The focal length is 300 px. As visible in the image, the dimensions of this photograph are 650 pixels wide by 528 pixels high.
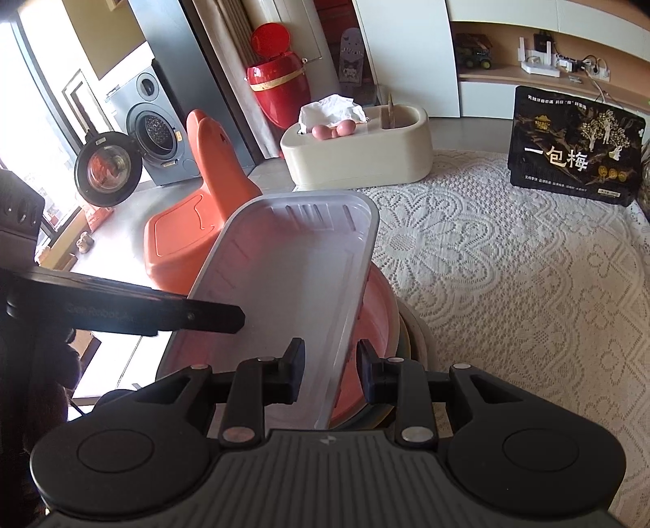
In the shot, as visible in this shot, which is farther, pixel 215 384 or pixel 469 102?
pixel 469 102

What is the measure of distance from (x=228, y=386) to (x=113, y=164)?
2.218 m

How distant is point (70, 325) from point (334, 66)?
75.99 inches

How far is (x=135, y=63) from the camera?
1137 millimetres

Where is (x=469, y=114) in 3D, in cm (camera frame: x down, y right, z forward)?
(-88.2, 77.1, 136.5)

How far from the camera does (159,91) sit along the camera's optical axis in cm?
126.7

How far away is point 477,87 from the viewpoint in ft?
3.979

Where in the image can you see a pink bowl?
[375,309]

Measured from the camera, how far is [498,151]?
1145 millimetres

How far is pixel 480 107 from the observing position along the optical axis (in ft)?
4.260

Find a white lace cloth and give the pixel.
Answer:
[508,284]

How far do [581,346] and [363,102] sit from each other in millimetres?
1378

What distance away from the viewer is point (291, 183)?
135.6 cm

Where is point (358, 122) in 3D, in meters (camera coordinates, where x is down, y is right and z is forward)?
(-0.244, 0.048, 0.438)

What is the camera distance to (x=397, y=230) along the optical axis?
0.414m

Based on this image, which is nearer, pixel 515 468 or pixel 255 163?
pixel 515 468

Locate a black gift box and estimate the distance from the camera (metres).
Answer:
[574,148], 0.315 metres

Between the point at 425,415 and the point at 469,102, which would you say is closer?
the point at 425,415

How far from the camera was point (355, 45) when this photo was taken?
1393mm

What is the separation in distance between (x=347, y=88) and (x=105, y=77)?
159.9 cm

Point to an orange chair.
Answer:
(195, 228)
